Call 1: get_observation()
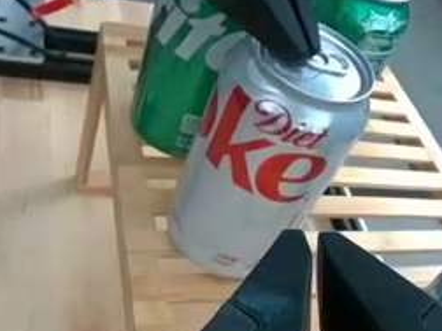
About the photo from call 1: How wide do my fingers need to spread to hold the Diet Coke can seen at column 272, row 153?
6.0 centimetres.

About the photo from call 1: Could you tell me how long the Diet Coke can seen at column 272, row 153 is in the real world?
12.6 centimetres.

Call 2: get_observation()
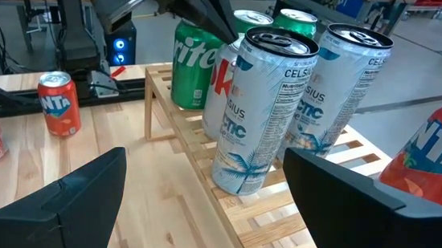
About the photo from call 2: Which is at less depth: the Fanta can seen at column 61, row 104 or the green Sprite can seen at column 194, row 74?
The green Sprite can.

